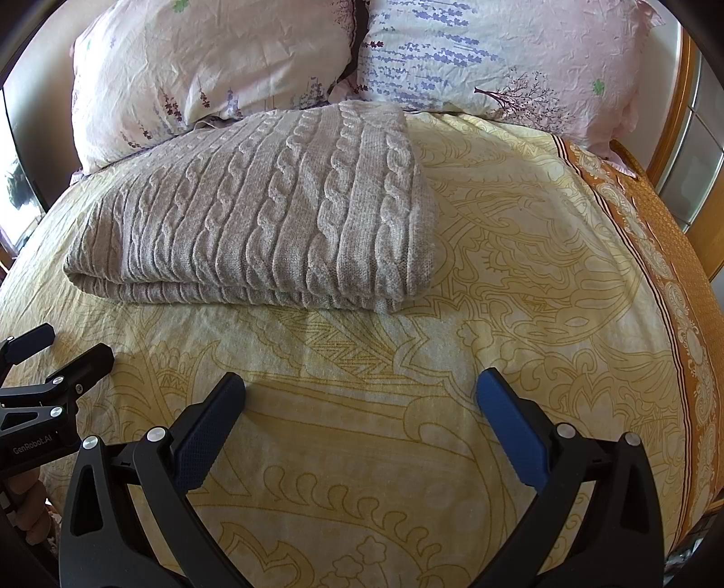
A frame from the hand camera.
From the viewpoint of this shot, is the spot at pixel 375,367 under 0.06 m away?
No

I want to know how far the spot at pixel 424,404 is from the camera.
Looks like 0.104 m.

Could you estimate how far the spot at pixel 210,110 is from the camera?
Close to 0.273 m.

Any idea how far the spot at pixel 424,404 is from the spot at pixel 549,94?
Just about 0.366 m.

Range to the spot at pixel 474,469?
The depth is 0.086 m.

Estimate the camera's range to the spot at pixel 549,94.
Its depth is about 0.213 m.

